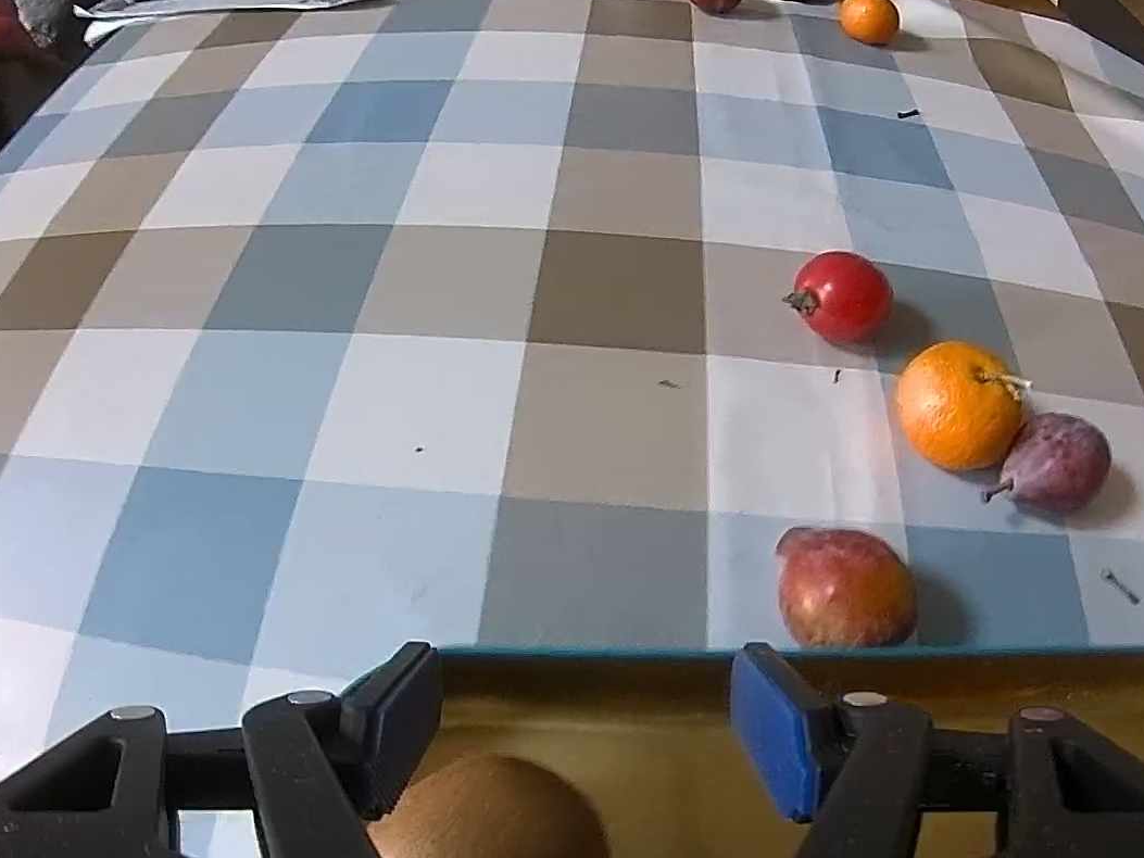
Compared to the purple plum, does the gold tray seen at (651, 720) lie to the left or the right in this wrist-camera image? left
Relative to the gold tray seen at (651, 720), is the red tomato seen at (843, 297) on the left or the right in the image? right
From the camera's view, to reach the reddish fruit seen at (846, 587), which way must the brown kiwi travel horizontally? right
Depth relative to the camera, the red tomato seen at (843, 297) vs the brown kiwi: closer or farther? farther
Is the red tomato seen at (843, 297) less than 0.02 metres in width? True or false? false
To land on the purple plum, should the brown kiwi move up or down on screen? up
